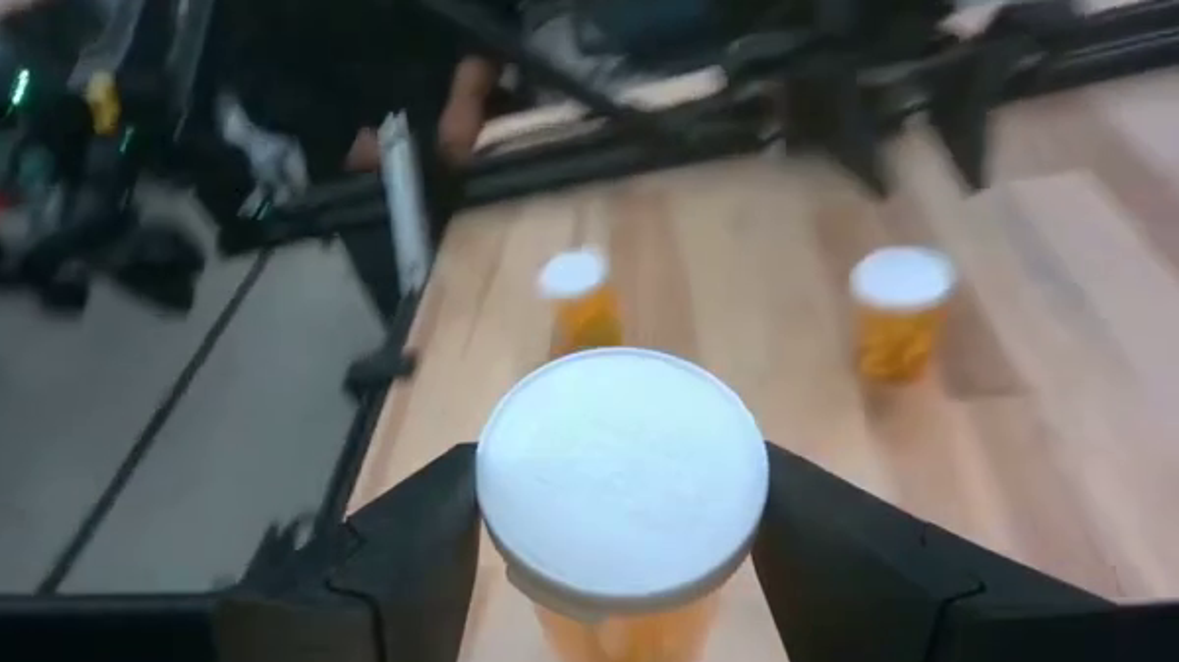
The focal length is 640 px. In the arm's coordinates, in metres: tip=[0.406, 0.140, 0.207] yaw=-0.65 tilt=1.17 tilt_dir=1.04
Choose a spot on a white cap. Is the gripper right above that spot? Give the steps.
White cap: at (623, 494)
Spot straight below the gripper: (615, 468)
Error right in the picture: about 0.003 m
Error up in the picture: about -0.014 m
Picture right, in the arm's axes = (cos(yaw), sin(yaw)) = (cos(-0.65), sin(-0.65)) = (0.796, -0.605)
Picture up, in the arm's axes = (-sin(yaw), cos(yaw)) = (0.605, 0.796)
Move = error right * picture right + error up * picture up = 0.003 * (0.796, -0.605) + (-0.014) * (0.605, 0.796) = (-0.006, -0.013) m
Target = tip + move = (0.406, 0.140) + (-0.006, -0.013) = (0.400, 0.127) m
Length of the move = sqrt((-0.006)^2 + (-0.013)^2) = 0.014 m
Lined up (within 0.02 m)? 0.014 < 0.02, so yes
